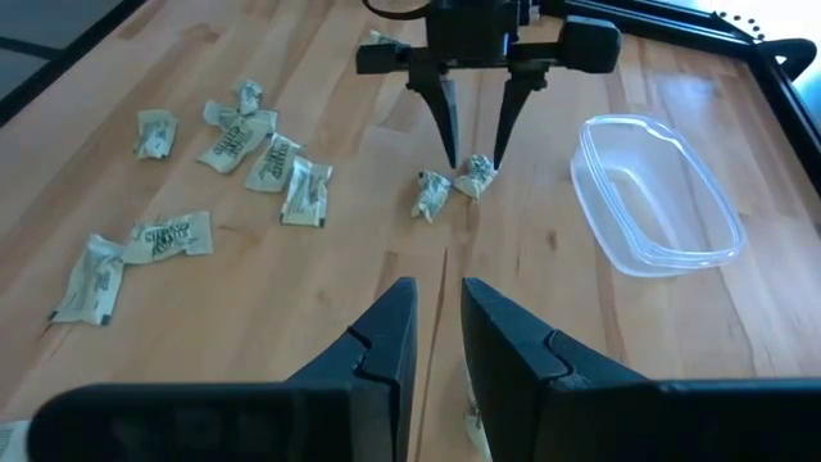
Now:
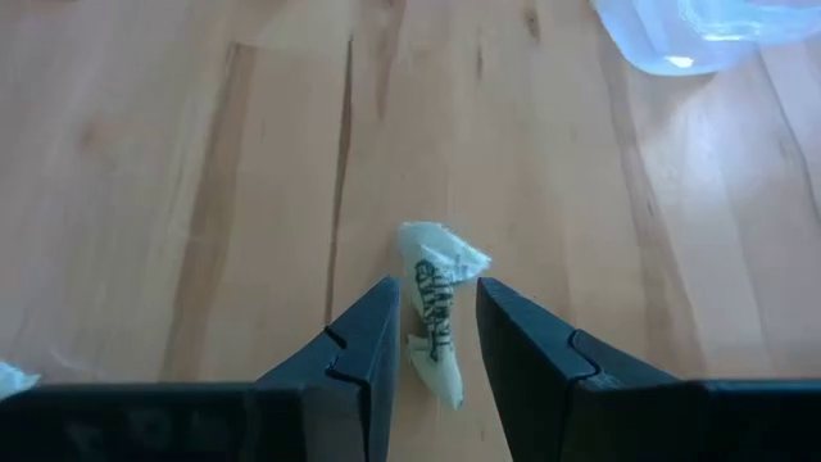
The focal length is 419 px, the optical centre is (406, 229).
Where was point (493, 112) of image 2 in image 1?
[523, 295]
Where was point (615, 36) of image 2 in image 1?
[606, 250]
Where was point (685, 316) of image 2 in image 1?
hidden
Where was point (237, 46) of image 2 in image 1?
[389, 253]
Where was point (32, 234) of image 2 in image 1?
[298, 340]
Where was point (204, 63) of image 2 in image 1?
[374, 262]
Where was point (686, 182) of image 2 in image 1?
[650, 347]
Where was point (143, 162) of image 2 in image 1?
[344, 310]
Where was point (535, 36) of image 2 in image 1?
[554, 250]
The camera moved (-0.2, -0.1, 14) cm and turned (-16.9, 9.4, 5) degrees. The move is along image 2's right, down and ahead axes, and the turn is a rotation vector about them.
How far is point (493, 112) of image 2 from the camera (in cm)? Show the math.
Match in image 1: (523, 295)
Lens distortion: small
Without the rotation = (523, 295) rotated by (16.9, -9.4, -5) degrees = (451, 163)
Parallax in y = 163 - 112 = 51 px
Pixels from centre = 163 - 229 = -66 px
Depth = (focal length × move down - pixels from centre × move ahead) / parallax = (419 × (-0.1) - (-66) × 14) / 51 = (-41.9 - (-924)) / 51 = 882.1 / 51 = 17.3 cm
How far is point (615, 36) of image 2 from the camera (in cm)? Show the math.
Match in image 1: (606, 250)
Lens distortion: small
Without the rotation = (606, 250) rotated by (16.9, -9.4, -5) degrees = (528, 112)
Parallax in x = 528 - 615 = -87 px
Pixels from centre = 528 - 406 = 122 px
Depth = (focal length × move right - pixels from centre × move ahead) / parallax = (419 × (-0.2) - 122 × 14) / (-87) = (-83.8 - 1708) / (-87) = -1791.8 / (-87) = 20.6 cm
